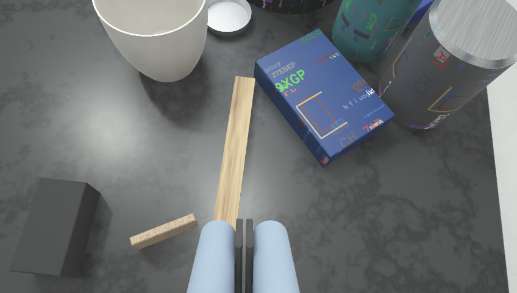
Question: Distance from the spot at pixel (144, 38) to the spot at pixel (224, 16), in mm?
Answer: 140 mm

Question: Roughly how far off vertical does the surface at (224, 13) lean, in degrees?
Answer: 90 deg

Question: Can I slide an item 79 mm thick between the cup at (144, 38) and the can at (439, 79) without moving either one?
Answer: yes

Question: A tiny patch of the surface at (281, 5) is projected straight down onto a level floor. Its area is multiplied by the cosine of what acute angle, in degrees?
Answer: 89 deg

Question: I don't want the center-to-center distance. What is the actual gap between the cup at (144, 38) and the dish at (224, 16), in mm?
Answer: 17 mm

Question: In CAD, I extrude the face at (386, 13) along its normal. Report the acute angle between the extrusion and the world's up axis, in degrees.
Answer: 90 deg

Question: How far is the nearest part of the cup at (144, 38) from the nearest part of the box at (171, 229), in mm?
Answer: 126 mm

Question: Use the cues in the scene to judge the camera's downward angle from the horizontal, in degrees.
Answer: 67 deg

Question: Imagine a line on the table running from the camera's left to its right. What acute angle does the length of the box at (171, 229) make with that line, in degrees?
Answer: 23 deg

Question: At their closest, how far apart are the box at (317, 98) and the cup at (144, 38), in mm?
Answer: 49 mm

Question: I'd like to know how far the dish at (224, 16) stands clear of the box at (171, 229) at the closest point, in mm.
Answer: 190 mm

